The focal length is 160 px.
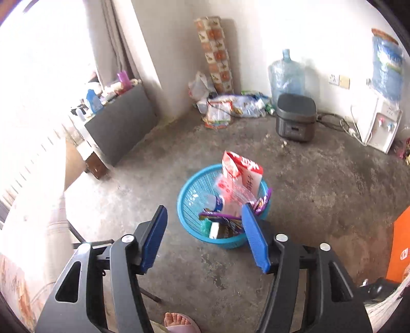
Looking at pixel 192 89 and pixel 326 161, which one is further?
pixel 192 89

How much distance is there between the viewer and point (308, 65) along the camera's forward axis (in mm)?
777

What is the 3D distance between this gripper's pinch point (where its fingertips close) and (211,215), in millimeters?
288

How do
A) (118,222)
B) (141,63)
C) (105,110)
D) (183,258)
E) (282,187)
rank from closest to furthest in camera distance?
1. (183,258)
2. (282,187)
3. (118,222)
4. (105,110)
5. (141,63)

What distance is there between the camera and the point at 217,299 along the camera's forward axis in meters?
0.39

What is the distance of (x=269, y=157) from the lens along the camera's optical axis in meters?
0.75

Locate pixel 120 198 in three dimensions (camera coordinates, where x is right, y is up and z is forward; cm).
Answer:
(-48.5, -17.0, 82.1)

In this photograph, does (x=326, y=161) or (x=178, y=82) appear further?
(x=178, y=82)

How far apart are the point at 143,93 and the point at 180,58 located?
1.417 ft

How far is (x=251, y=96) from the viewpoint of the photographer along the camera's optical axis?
1134mm

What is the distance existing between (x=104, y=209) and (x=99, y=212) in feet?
0.14

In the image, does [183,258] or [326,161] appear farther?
[326,161]

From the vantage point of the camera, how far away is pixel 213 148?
2.989 ft

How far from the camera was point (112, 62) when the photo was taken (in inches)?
38.78

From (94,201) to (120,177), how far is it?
0.840ft

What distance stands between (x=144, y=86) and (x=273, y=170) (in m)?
1.25

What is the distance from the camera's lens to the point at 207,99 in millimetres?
1175

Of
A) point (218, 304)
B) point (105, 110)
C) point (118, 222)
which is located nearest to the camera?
point (218, 304)

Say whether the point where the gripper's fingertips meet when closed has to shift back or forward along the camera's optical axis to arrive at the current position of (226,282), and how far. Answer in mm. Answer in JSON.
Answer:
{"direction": "forward", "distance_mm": 299}

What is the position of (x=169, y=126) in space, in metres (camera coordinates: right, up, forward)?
(-0.271, 0.345, 1.230)

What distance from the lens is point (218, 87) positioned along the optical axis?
4.184ft

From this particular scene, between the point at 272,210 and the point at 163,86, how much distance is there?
3.753 ft

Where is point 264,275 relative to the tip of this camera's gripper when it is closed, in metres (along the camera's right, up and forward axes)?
(0.205, -0.321, 0.280)

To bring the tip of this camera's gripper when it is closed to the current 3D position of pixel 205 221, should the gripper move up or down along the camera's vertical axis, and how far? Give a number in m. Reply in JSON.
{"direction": "down", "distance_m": 0.123}

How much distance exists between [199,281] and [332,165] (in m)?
0.80

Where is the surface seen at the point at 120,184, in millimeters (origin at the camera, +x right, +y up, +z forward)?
(-524, -102, 898)

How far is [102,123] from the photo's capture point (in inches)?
34.51
